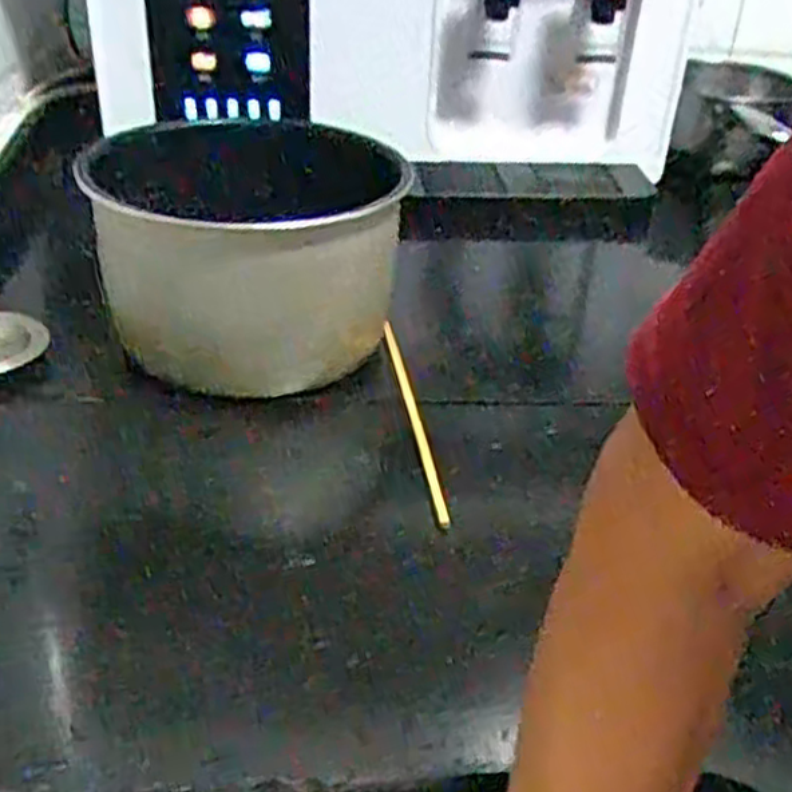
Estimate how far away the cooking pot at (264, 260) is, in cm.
67.5
